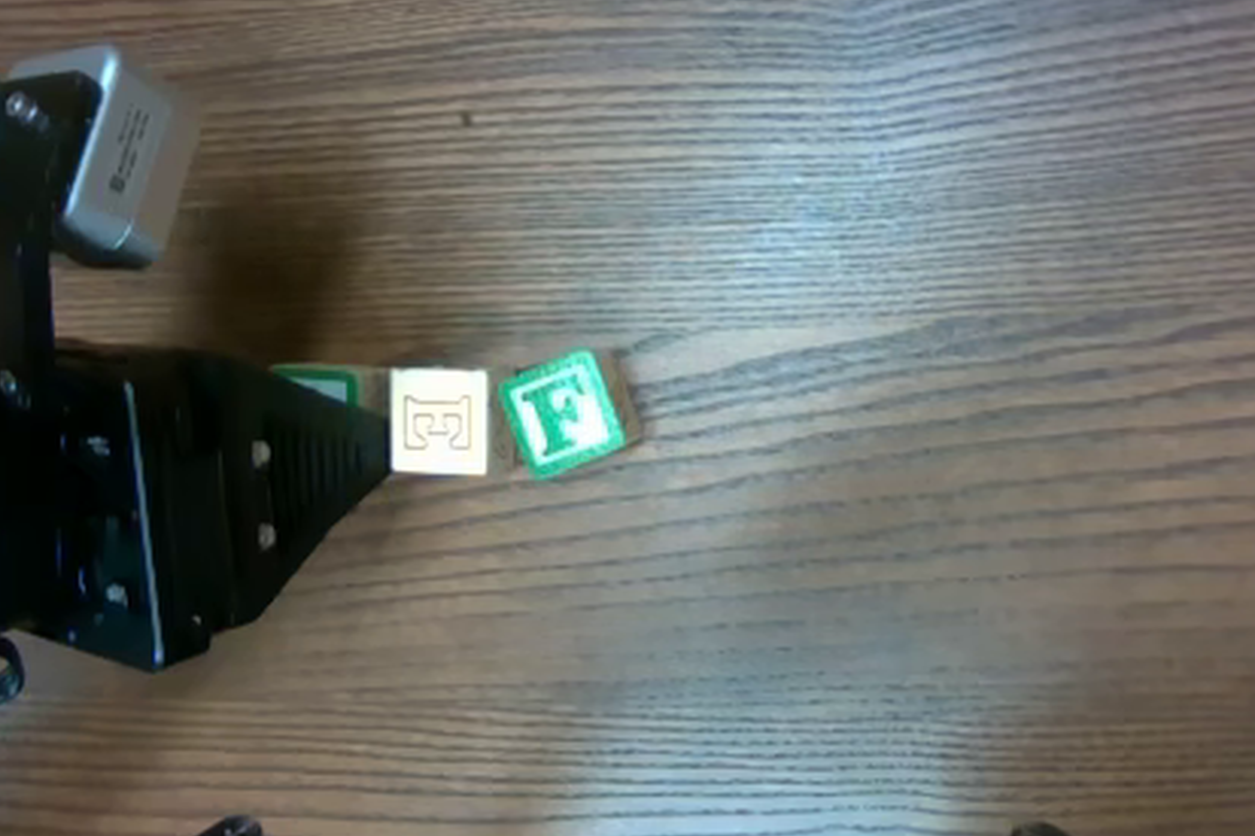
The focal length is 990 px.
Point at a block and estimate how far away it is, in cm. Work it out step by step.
Location: (566, 399)
Edges: (551, 363), (586, 461)
Apparent size = √((586 − 551)² + (461 − 363)²) = 104 px
True size ≈ 2.9 cm
Depth = focal length × true size / apparent size = 990 × 2.9 / 104 = 27.6 cm
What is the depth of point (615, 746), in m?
0.325
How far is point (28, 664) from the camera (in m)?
0.362
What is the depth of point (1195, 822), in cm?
29.5
